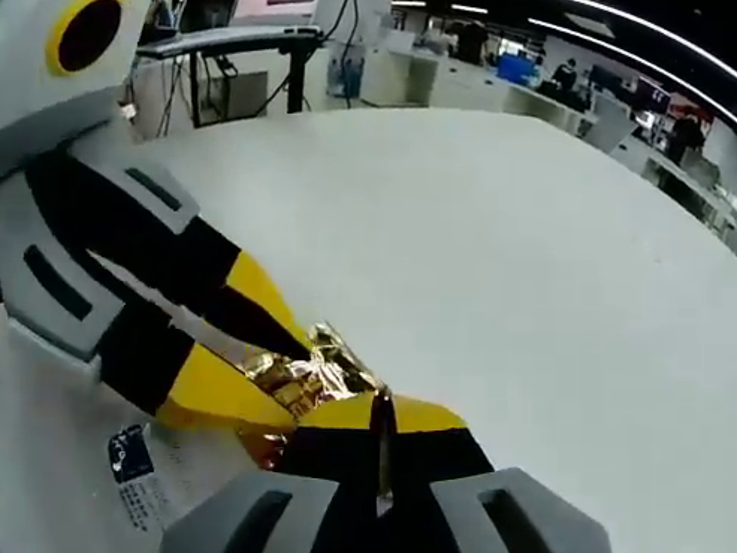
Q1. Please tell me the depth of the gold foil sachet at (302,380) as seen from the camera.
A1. Around 13.1 centimeters.

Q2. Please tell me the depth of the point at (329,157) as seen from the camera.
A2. Around 30.9 centimeters.

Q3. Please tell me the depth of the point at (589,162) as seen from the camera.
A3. Around 52.1 centimeters.

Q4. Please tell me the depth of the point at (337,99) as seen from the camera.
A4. Around 320.2 centimeters.

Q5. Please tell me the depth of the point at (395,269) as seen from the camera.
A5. Around 19.4 centimeters.

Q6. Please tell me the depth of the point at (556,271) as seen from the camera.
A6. Around 21.4 centimeters.

